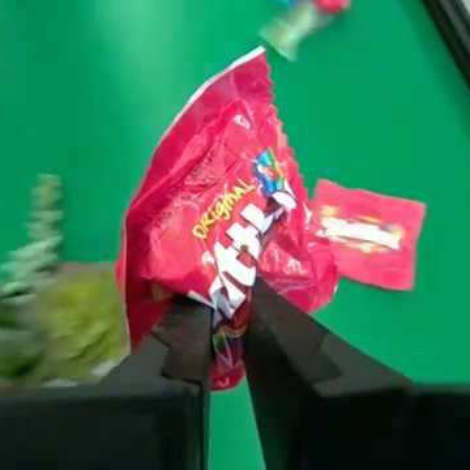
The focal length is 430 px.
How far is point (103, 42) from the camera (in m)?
0.397
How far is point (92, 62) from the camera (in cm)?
39.0
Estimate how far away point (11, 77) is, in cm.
38.6
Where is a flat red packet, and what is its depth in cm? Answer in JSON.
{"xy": [368, 233], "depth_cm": 33.3}
